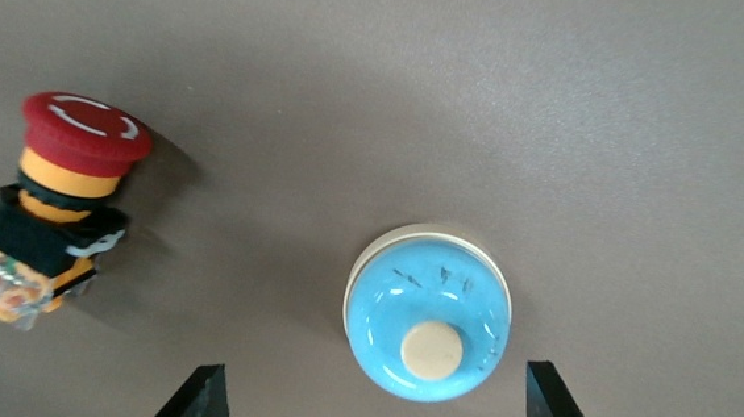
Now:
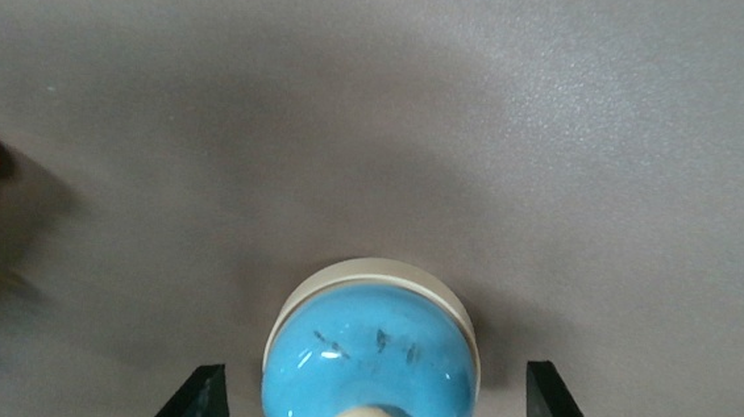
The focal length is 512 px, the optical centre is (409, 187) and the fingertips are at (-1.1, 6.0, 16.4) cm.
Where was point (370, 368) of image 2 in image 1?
[436, 294]
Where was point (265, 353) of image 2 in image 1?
[345, 295]
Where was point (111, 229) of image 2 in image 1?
[226, 198]
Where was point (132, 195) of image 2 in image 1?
[245, 171]
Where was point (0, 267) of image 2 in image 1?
[138, 225]
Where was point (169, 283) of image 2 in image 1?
[268, 241]
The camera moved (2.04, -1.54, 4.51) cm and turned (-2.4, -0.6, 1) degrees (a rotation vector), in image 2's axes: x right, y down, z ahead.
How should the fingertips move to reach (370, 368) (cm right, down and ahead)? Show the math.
Match in image 1: (436, 294)
Lens distortion: small
Corrected for the turn = (436, 294) rotated by (2.4, 0.6, -1) degrees = (443, 271)
Disparity in y = 271 − 368 = -97 px
Pixels from centre = 271 − 187 = 84 px
Depth = (focal length × move down − pixels from centre × move ahead) ÷ disparity = (512 × (-1.54) − 84 × 4.51) ÷ (-97) = (-788.48 − 378.84) ÷ (-97) = -1167.32 ÷ (-97) = 12.0 cm
Right of the camera = (x − centre x) × depth ÷ focal length = (370 − 409) × 12.0 ÷ 512 = -0.9 cm
Down from the camera = (y − centre y) × depth ÷ focal length = (368 − 187) × 12.0 ÷ 512 = 4.2 cm
From the fingertips = (right, down, depth) − fingertips = (-0.9, 4.2, 12.0) − (-1.1, 6.0, 16.4) = (0.2, -1.8, -4.4) cm
Between the fingers? no
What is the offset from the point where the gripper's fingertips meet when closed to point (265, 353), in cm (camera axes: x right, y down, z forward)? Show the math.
Match in image 1: (345, 295)
Lens distortion: small
Corrected for the turn = (345, 295) rotated by (2.4, 0.6, -1) degrees = (353, 274)
Disparity in x = 353 − 265 = 88 px
Pixels from centre = 353 − 409 = -56 px
Depth = (focal length × move right − pixels from centre × move ahead) ÷ disparity = (512 × 2.04 − (-56) × 4.51) ÷ 88 = (1044.48 − (-252.56)) ÷ 88 = 1297.04 ÷ 88 = 14.7 cm
Right of the camera = (x − centre x) × depth ÷ focal length = (265 − 409) × 14.7 ÷ 512 = -4.1 cm
Down from the camera = (y − centre y) × depth ÷ focal length = (353 − 187) × 14.7 ÷ 512 = 4.8 cm
From the fingertips = (right, down, depth) − fingertips = (-4.1, 4.8, 14.7) − (-1.1, 6.0, 16.4) = (-3.0, -1.2, -1.7) cm
Between the fingers? maybe
